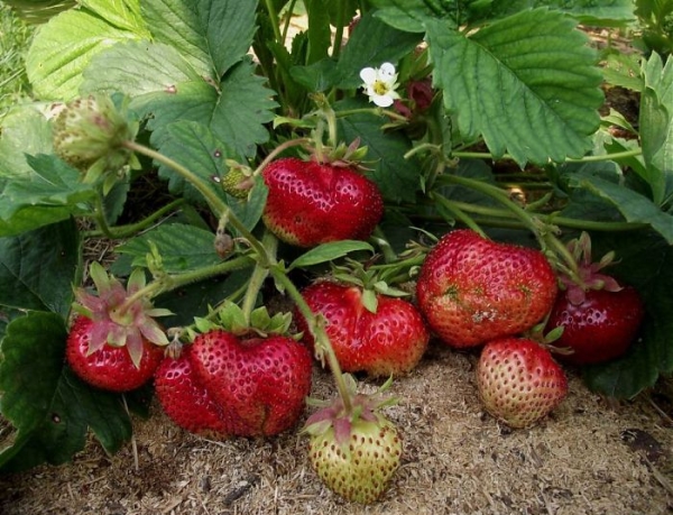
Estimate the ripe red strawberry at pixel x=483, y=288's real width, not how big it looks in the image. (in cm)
Approx. 4.7 cm.
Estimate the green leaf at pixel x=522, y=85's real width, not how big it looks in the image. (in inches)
Approx. 2.0 in.
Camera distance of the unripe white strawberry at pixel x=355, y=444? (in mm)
Approx. 372 mm.
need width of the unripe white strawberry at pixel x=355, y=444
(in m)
Approx. 0.028 m.
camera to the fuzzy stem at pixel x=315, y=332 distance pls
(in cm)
Approx. 38.0 cm.
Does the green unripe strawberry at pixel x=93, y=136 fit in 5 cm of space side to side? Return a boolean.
True
